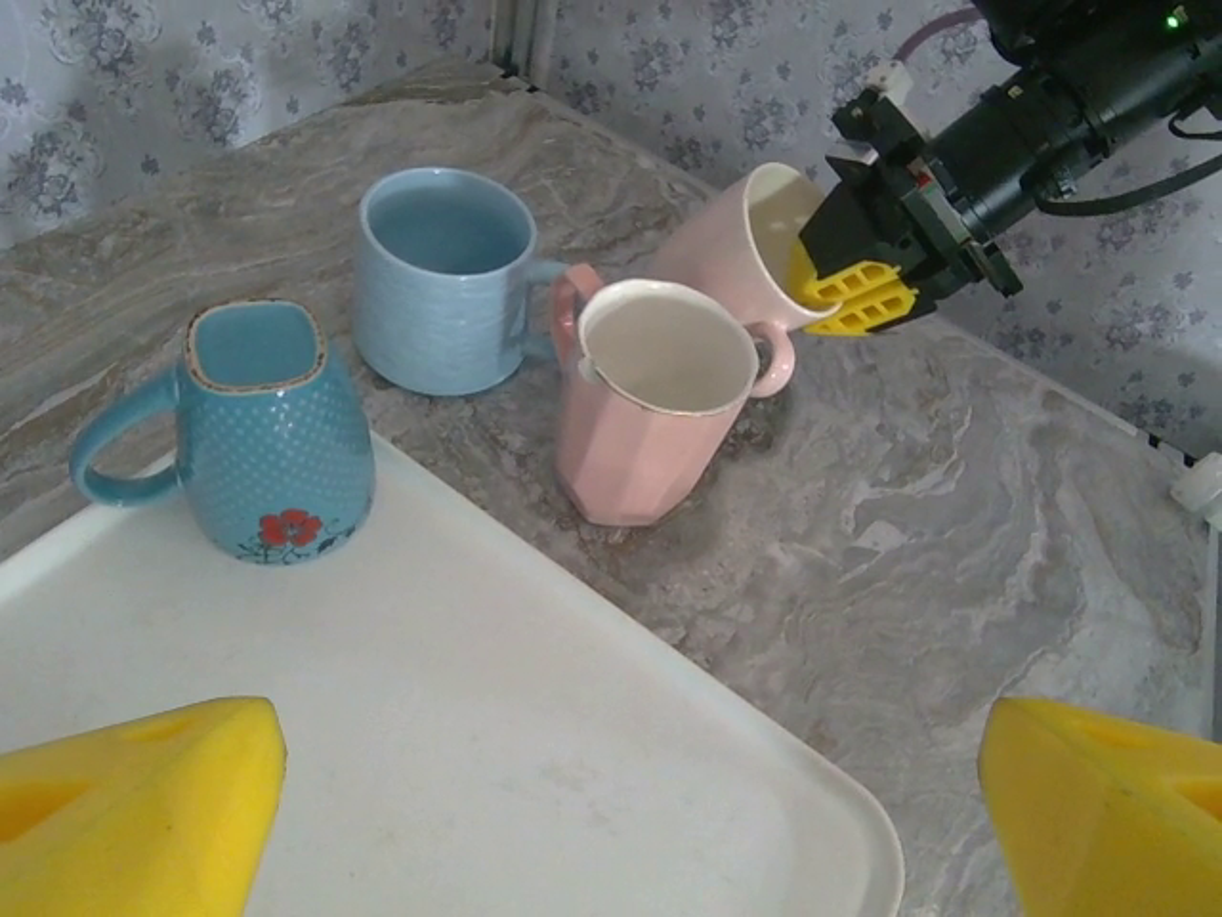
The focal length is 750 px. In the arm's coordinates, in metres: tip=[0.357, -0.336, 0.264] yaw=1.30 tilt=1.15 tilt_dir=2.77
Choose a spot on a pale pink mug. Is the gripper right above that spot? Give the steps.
Pale pink mug: pixel (659, 363)
Spot straight below the gripper: below the image
Offset right in the image ≈ 0.049 m
Offset up in the image ≈ 0.244 m
Image right, in the arm's axes = (cos(yaw), sin(yaw)) = (cos(1.30), sin(1.30)) = (0.267, 0.964)
Image up, in the arm's axes = (-sin(yaw), cos(yaw)) = (-0.964, 0.267)
Move = offset right · image right + offset up · image up = 0.049 · (0.267, 0.964) + 0.244 · (-0.964, 0.267) = (-0.222, 0.112) m
New position = tip + move = (0.357, -0.336) + (-0.222, 0.112) = (0.135, -0.224) m
Distance to move = √((-0.222)² + 0.112²) = 0.249 m
Lined up (within 0.02 m)? 0.249 ≥ 0.02, so no
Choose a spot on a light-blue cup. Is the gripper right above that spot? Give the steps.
Light-blue cup: pixel (461, 224)
Spot straight below the gripper: below the image
Offset right in the image ≈ -0.063 m
Offset up in the image ≈ 0.343 m
Image right, in the arm's axes = (cos(yaw), sin(yaw)) = (cos(1.30), sin(1.30)) = (0.267, 0.964)
Image up, in the arm's axes = (-sin(yaw), cos(yaw)) = (-0.964, 0.267)
Move = offset right · image right + offset up · image up = -0.063 · (0.267, 0.964) + 0.343 · (-0.964, 0.267) = (-0.347, 0.031) m
New position = tip + move = (0.357, -0.336) + (-0.347, 0.031) = (0.010, -0.305) m
Distance to move = √((-0.347)² + 0.031²) = 0.348 m
Lined up (within 0.02 m)? 0.348 ≥ 0.02, so no
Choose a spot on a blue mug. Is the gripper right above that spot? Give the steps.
Blue mug: pixel (273, 459)
Spot straight below the gripper: below the image
Offset right in the image ≈ -0.109 m
Offset up in the image ≈ 0.154 m
Image right, in the arm's axes = (cos(yaw), sin(yaw)) = (cos(1.30), sin(1.30)) = (0.267, 0.964)
Image up, in the arm's axes = (-sin(yaw), cos(yaw)) = (-0.964, 0.267)
Move = offset right · image right + offset up · image up = -0.109 · (0.267, 0.964) + 0.154 · (-0.964, 0.267) = (-0.178, -0.064) m
New position = tip + move = (0.357, -0.336) + (-0.178, -0.064) = (0.179, -0.400) m
Distance to move = √((-0.178)² + (-0.064)²) = 0.189 m
Lined up (within 0.02 m)? 0.189 ≥ 0.02, so no
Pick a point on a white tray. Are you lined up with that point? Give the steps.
White tray: pixel (506, 753)
Spot straight below the gripper: below the image
Offset right in the image ≈ -0.003 m
Offset up in the image ≈ 0.074 m
Image right, in the arm's axes = (cos(yaw), sin(yaw)) = (cos(1.30), sin(1.30)) = (0.267, 0.964)
Image up, in the arm's axes = (-sin(yaw), cos(yaw)) = (-0.964, 0.267)
Move = offset right · image right + offset up · image up = -0.003 · (0.267, 0.964) + 0.074 · (-0.964, 0.267) = (-0.072, 0.017) m
New position = tip + move = (0.357, -0.336) + (-0.072, 0.017) = (0.285, -0.319) m
Distance to move = √((-0.072)² + 0.017²) = 0.074 m
Lined up (within 0.02 m)? 0.074 ≥ 0.02, so no
